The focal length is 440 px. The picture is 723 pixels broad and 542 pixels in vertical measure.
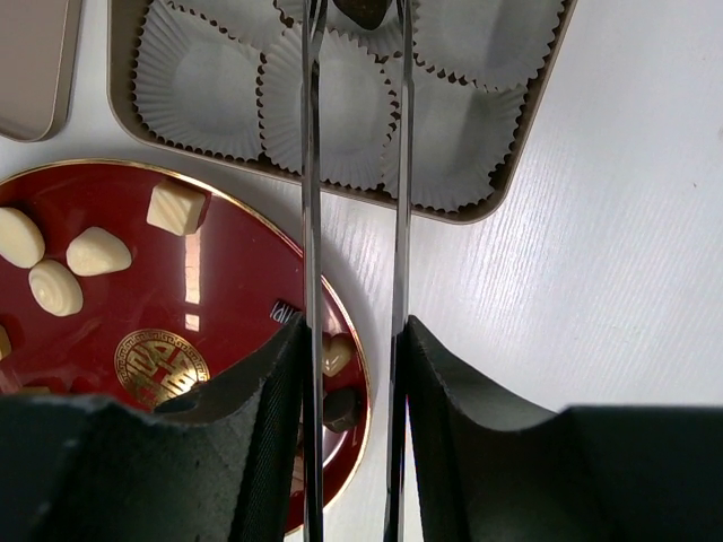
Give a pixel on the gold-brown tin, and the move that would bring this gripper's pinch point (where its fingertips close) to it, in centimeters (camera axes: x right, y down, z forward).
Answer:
(452, 215), offset (4.6, -4.5, 6.6)

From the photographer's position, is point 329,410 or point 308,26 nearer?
point 308,26

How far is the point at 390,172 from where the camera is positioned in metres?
0.22

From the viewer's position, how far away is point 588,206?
9.71 inches

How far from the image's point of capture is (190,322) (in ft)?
0.96

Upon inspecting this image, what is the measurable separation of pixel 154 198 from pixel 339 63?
0.415ft

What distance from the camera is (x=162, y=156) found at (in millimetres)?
258

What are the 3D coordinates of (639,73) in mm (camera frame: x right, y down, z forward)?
(140, -99, 221)

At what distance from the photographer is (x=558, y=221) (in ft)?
0.82

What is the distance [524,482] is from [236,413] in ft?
0.14

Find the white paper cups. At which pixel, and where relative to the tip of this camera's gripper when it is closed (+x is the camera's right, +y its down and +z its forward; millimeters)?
[197, 80], offset (-87, -121, 88)

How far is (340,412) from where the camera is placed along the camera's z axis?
0.28 meters

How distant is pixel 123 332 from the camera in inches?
11.86

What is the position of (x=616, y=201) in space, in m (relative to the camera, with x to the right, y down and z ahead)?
(0.141, -0.038, 0.244)

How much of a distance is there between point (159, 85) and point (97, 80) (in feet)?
0.17

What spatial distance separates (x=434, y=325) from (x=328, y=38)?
17.4cm

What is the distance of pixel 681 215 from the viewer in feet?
0.80

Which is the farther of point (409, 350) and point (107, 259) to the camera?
point (107, 259)

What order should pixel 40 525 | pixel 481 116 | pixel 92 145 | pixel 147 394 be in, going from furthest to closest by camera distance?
1. pixel 147 394
2. pixel 92 145
3. pixel 481 116
4. pixel 40 525

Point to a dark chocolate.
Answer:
[365,9]
